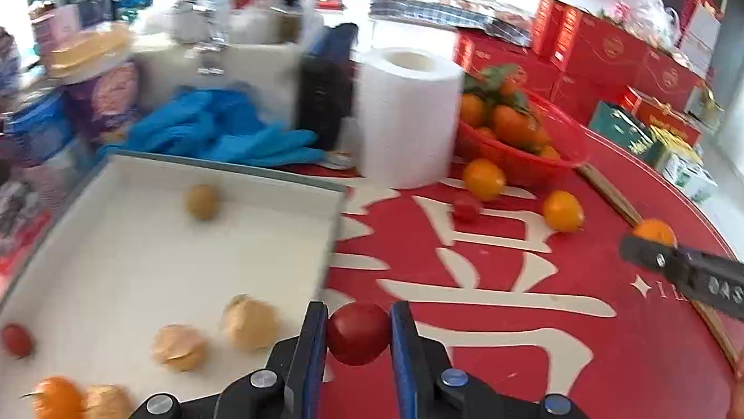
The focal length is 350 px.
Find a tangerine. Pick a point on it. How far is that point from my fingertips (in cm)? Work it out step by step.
Where the fingertips would meet: pixel (356, 316), depth: about 13.1 cm
Tangerine: pixel (485, 180), depth: about 26.3 cm
Forward = object depth - fingertip depth = 26.3 - 13.1 = 13.2 cm
Right of the fingertips: about 10.3 cm
Down from the fingertips: about -7.1 cm
Total distance = sqrt(forward^2 + right^2 + down^2) = sqrt(13.2^2 + 10.3^2 + (-7.1)^2) = 18.2 cm
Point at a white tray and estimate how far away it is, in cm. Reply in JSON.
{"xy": [126, 264], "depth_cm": 20.3}
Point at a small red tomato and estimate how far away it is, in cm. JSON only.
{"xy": [360, 325], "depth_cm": 10.8}
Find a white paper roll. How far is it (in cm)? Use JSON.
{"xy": [407, 91], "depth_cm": 22.2}
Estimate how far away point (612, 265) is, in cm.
24.2
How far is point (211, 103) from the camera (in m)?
0.257
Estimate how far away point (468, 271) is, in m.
0.230
